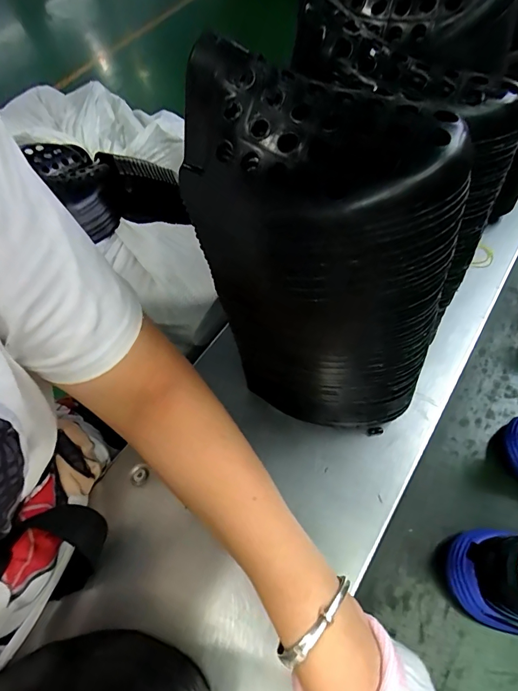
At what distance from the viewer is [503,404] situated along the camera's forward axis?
1.354 feet

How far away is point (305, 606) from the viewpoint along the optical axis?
0.227 meters

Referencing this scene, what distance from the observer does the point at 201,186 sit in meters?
0.226

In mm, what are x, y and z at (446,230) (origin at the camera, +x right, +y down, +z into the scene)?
(95, -58, 205)

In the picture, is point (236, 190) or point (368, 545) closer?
point (236, 190)

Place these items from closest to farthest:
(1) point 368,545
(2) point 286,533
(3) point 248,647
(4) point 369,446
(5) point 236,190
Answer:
(5) point 236,190, (2) point 286,533, (3) point 248,647, (1) point 368,545, (4) point 369,446

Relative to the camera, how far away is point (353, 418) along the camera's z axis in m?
0.363

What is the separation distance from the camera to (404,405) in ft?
1.180

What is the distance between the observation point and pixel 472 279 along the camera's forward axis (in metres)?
0.477

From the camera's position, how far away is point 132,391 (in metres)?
0.282

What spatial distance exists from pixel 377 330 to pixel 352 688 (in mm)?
197

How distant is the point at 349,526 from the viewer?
0.341 meters

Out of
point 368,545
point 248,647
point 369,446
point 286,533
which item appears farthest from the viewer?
point 369,446

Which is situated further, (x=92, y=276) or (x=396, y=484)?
(x=396, y=484)

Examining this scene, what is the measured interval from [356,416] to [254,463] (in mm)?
120

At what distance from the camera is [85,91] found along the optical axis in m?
0.727

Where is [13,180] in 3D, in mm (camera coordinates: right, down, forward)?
(-117, -79, 192)

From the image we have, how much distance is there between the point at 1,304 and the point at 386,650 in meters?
0.285

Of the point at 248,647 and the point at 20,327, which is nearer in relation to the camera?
the point at 20,327

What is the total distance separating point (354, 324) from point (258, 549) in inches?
5.82

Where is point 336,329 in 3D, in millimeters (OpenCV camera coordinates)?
(50, -10, 262)

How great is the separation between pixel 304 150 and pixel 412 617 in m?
0.361

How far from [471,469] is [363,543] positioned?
0.143m
